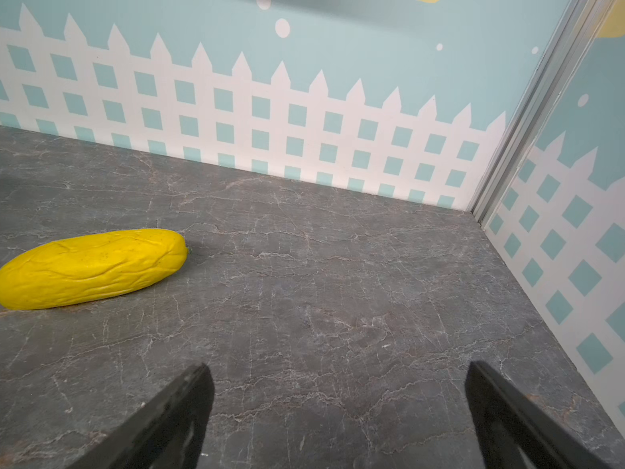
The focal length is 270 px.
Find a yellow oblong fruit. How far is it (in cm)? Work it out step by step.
Position in the image: (94, 266)
Endpoints: (84, 235), (96, 299)
Size in pixels = √((96 - 84)² + (299 - 235)²) = 65 px
Actual size ≈ 4.9 cm
Distance = focal length · actual size / size in pixels = 270 · 4.9 / 65 = 20.4 cm
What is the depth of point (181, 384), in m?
0.081
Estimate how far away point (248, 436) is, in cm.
17.4
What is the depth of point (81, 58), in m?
0.406
